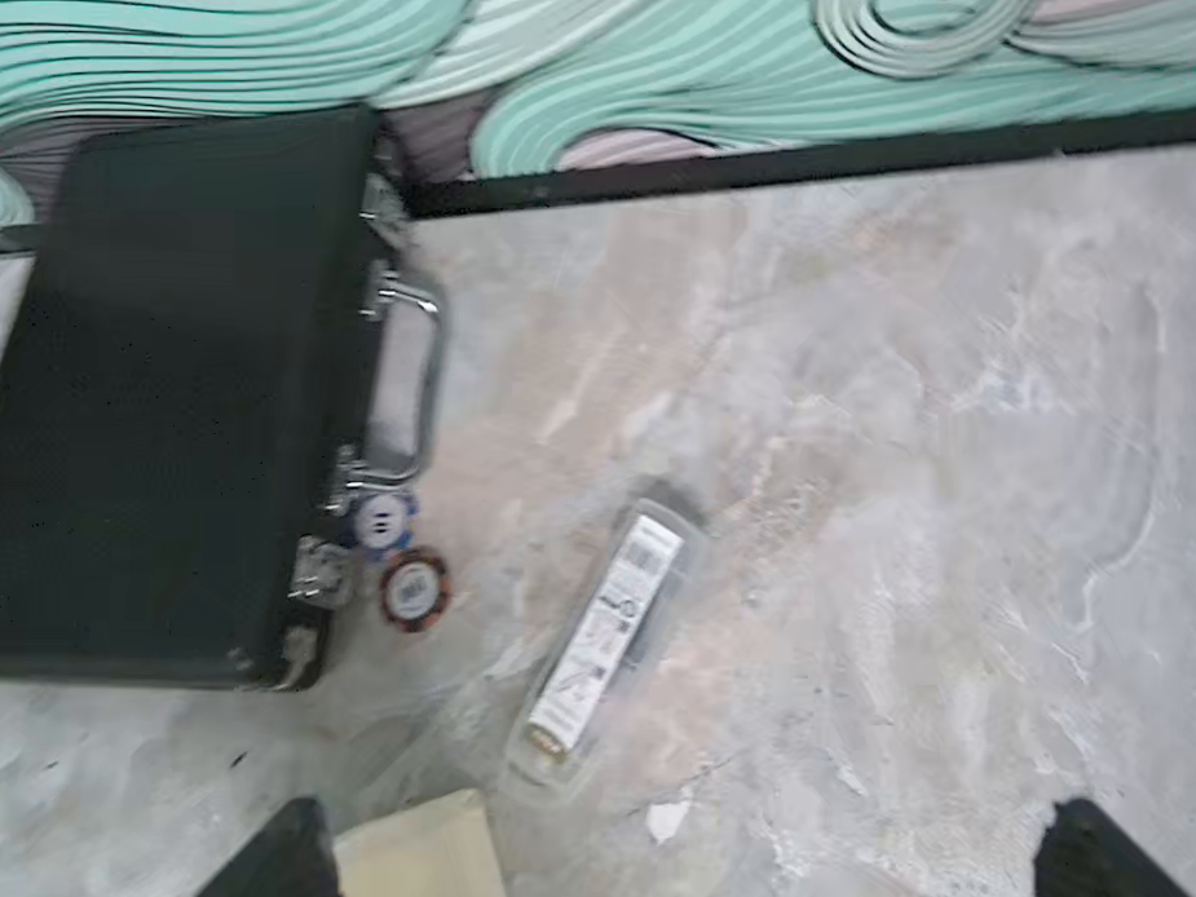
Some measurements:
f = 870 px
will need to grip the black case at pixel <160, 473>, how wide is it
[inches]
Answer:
9
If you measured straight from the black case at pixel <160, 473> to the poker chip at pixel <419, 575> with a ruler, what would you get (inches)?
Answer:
5
